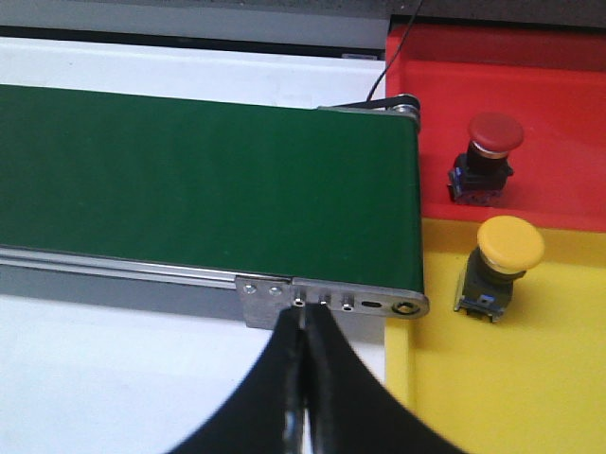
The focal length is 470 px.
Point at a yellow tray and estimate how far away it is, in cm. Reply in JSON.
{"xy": [514, 385], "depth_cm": 30.2}
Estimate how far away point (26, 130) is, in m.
0.351
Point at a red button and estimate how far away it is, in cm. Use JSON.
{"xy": [495, 131], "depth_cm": 33.3}
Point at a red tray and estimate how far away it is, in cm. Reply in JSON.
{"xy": [542, 78], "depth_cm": 48.8}
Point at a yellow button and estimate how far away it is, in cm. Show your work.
Location: (509, 241)
Edges: (478, 244), (543, 244)
Apparent size = 543 − 478 = 65 px
Physical size ≈ 3.7 cm
Distance from the camera = focal length × physical size / apparent size = 470 × 3.7 / 65 = 26.8 cm
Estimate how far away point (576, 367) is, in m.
0.309
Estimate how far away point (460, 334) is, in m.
0.324
